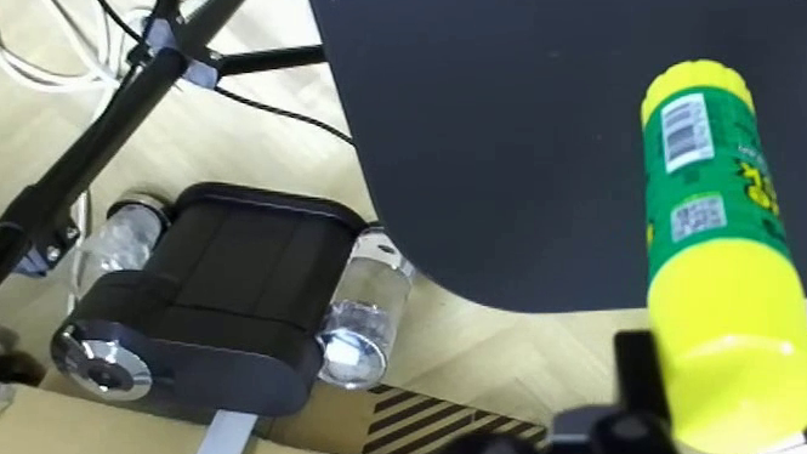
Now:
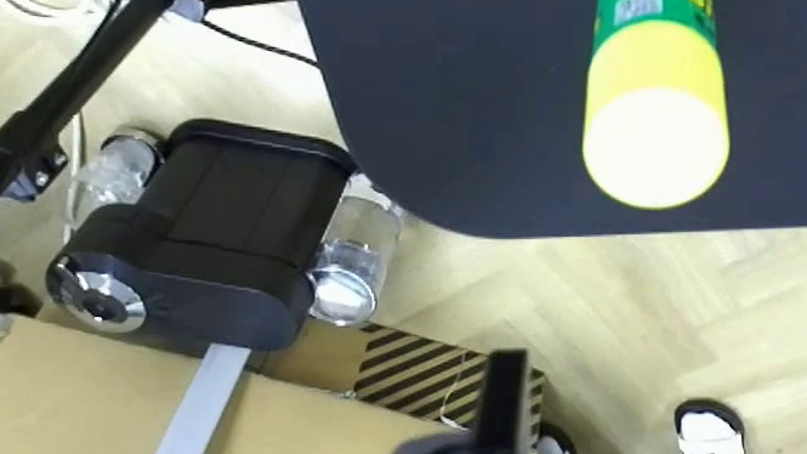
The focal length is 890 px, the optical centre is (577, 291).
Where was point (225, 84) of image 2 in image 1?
[232, 146]
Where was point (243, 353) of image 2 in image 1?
[250, 419]
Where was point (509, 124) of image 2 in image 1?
[549, 194]
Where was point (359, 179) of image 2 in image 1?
[368, 239]
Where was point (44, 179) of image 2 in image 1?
[55, 253]
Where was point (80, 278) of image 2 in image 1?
[86, 347]
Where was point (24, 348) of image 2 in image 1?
[27, 418]
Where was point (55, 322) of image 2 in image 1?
[58, 391]
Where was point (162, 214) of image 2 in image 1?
[168, 279]
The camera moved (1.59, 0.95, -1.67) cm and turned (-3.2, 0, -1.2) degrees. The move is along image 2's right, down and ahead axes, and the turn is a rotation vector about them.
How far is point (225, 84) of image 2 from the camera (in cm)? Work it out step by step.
Match in image 1: (232, 146)
Lens distortion: small
Without the rotation = (232, 146) rotated by (3.2, 0, 1.2) degrees = (232, 87)
Disparity in x = 232 − 225 = 7 px, too small to triangulate
Depth ≈ 117.6 cm
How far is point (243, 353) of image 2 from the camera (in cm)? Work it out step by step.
Match in image 1: (250, 419)
Lens distortion: small
Without the rotation = (250, 419) rotated by (3.2, 0, 1.2) degrees = (250, 362)
Disparity in y = 362 − 353 = 9 px, too small to triangulate
Depth ≈ 119.1 cm
